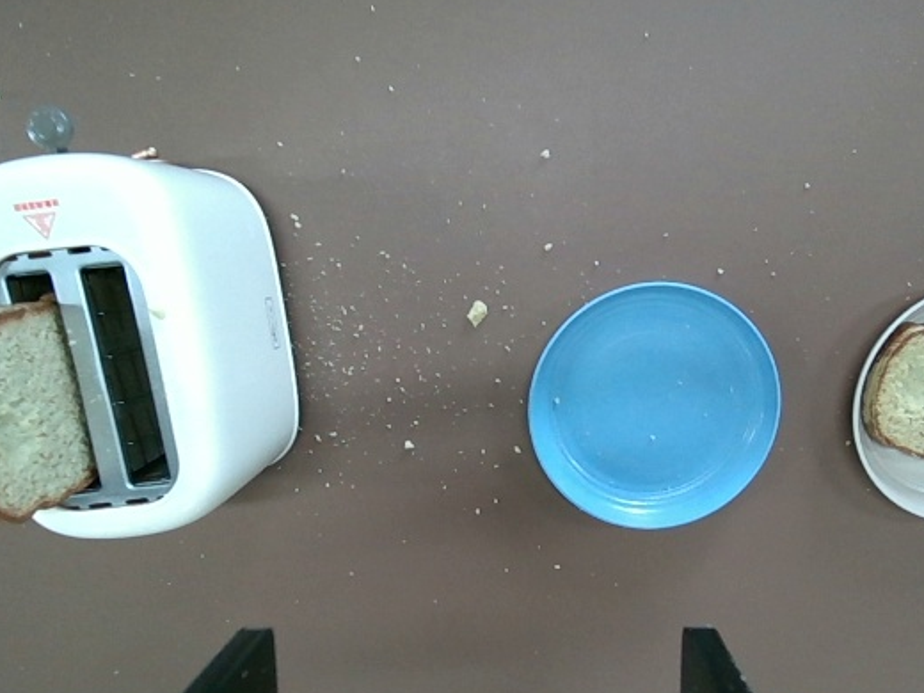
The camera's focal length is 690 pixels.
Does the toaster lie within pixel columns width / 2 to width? no
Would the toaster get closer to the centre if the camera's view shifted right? no
